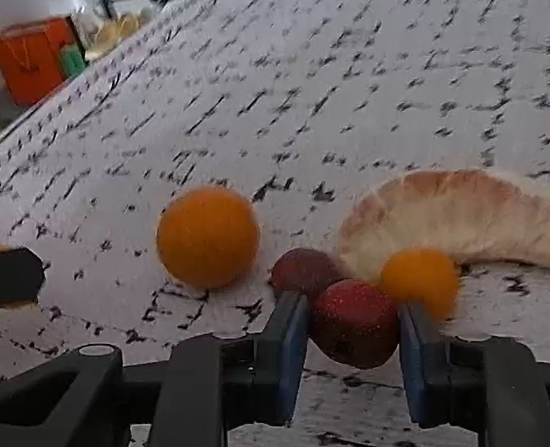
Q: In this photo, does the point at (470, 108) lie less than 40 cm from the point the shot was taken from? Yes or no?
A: yes
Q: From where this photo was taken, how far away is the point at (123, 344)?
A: 21.8 cm
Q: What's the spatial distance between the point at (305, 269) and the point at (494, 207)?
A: 6.5 cm
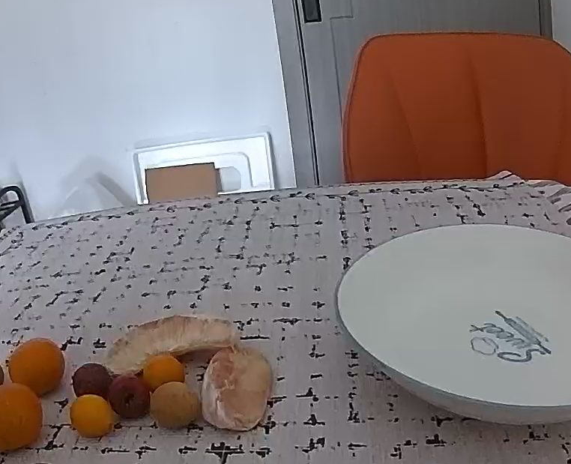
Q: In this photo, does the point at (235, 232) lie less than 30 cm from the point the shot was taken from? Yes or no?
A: no
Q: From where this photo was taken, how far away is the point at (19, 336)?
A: 37.9 cm
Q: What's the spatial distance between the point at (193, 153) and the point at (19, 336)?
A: 149.1 cm
